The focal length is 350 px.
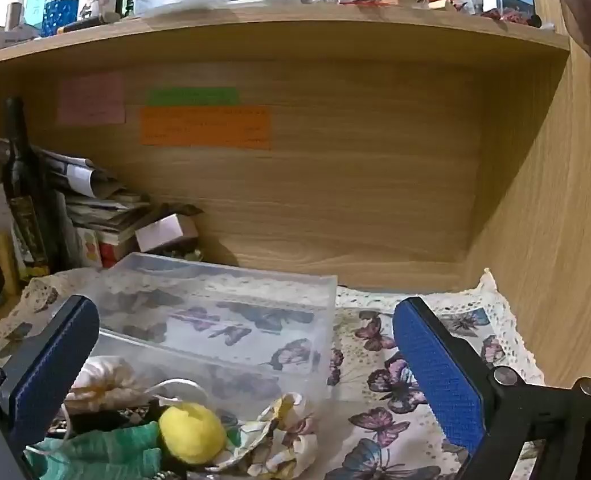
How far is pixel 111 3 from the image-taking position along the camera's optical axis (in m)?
0.275

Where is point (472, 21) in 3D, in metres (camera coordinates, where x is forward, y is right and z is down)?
(0.228, 0.158, -0.176)

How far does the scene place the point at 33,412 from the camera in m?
0.057

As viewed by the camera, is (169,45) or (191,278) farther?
(191,278)

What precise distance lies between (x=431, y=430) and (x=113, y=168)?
22.74 inches

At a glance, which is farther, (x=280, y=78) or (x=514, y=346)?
(x=280, y=78)

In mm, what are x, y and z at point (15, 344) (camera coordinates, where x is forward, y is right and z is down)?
(300, -318, 134)

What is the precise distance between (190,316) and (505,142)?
0.464 meters

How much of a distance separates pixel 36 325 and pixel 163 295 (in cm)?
18.1

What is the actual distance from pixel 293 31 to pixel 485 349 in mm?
395

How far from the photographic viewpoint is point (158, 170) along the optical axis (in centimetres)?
51.8

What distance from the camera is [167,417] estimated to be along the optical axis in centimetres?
21.4

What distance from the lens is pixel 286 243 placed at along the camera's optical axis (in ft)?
1.787

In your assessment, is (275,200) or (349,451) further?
(275,200)

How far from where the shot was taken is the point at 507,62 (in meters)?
0.324

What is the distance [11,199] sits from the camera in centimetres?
33.8

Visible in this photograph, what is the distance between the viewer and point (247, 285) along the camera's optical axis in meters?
0.494
